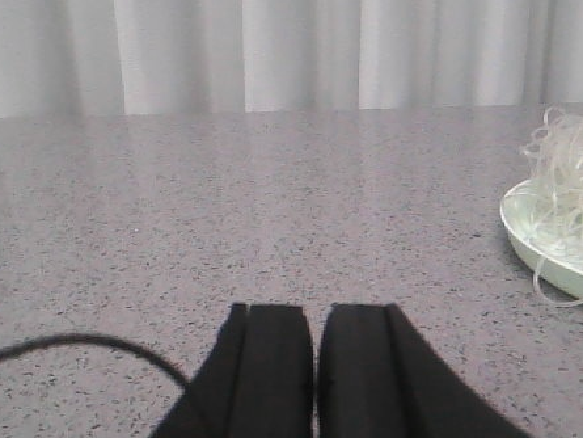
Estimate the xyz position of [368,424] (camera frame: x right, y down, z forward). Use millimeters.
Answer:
(10, 27, 84)

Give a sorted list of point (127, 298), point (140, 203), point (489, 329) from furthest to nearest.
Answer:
point (140, 203), point (127, 298), point (489, 329)

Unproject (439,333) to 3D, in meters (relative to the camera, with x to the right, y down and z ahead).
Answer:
(0.067, 0.052, 0.290)

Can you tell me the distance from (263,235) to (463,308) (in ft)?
0.455

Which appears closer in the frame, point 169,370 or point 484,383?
point 169,370

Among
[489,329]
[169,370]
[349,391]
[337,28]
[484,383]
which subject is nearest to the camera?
[349,391]

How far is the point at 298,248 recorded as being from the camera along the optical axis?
379 millimetres

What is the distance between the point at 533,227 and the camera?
1.226ft

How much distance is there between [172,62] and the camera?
0.714m

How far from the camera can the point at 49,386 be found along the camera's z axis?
0.889ft

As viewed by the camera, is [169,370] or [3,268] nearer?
[169,370]

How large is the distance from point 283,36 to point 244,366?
0.635m

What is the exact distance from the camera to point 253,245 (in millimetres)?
386

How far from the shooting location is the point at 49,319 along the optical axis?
1.048ft

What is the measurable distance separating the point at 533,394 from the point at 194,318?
156 mm

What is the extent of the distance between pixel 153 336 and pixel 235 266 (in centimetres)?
7.4

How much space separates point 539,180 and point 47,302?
0.285m

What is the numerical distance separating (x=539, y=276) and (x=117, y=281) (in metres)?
0.222

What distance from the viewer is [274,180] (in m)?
0.495

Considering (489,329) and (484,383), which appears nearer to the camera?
(484,383)

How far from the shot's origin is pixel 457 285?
0.331m

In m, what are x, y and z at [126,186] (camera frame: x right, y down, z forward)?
(-0.126, -0.025, 0.496)

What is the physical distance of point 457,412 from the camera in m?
0.078
